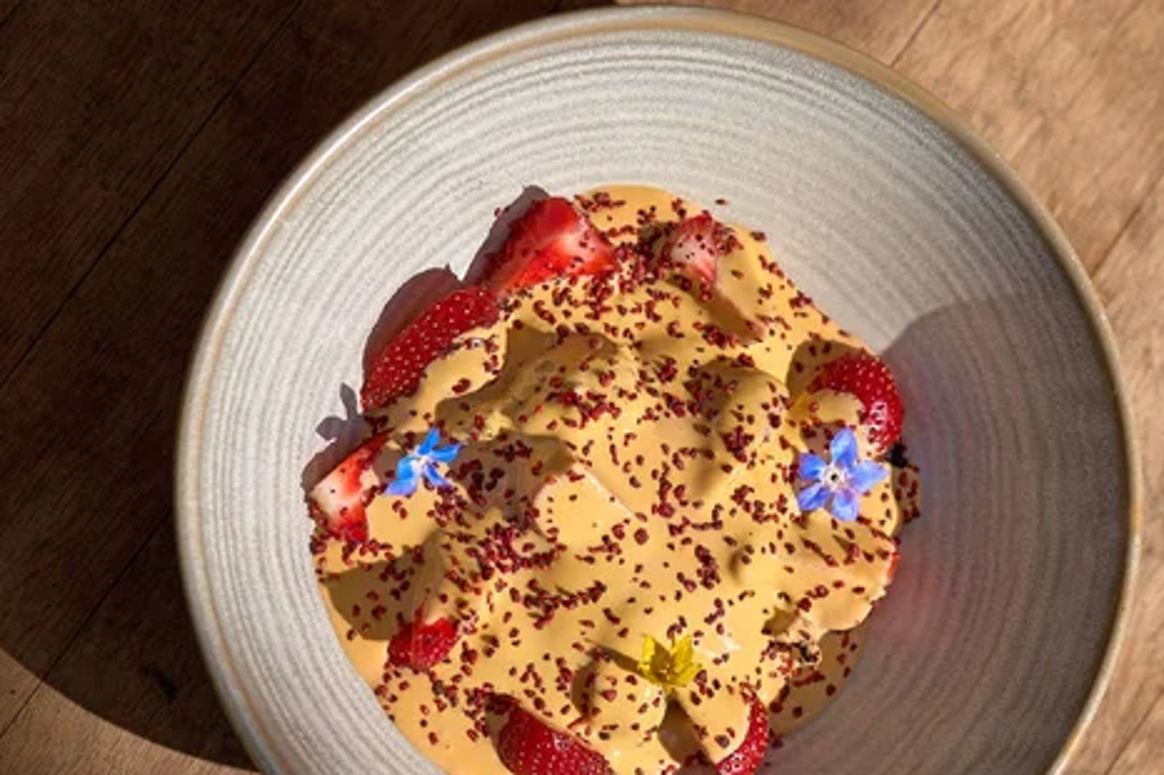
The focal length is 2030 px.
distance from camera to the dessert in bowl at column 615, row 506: 18 inches
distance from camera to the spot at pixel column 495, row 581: 18 inches
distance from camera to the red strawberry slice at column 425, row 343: 18 inches
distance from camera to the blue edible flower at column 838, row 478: 18 inches
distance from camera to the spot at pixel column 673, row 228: 18 inches
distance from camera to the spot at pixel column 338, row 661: 18 inches
